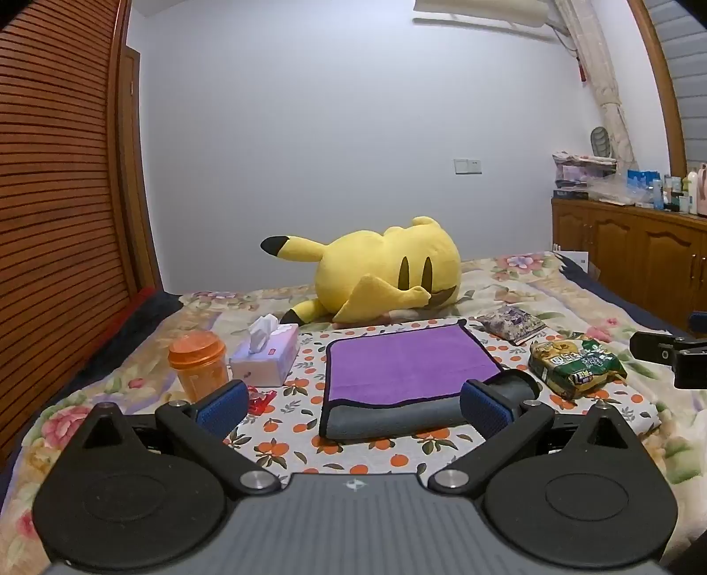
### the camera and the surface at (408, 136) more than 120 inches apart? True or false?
False

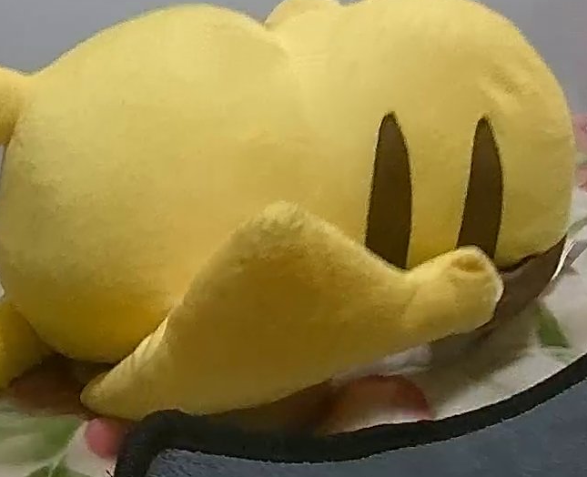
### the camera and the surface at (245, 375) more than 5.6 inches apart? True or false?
True

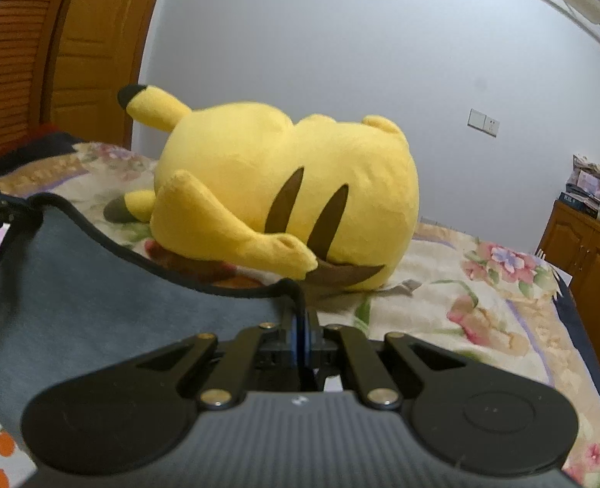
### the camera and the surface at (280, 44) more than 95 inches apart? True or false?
False

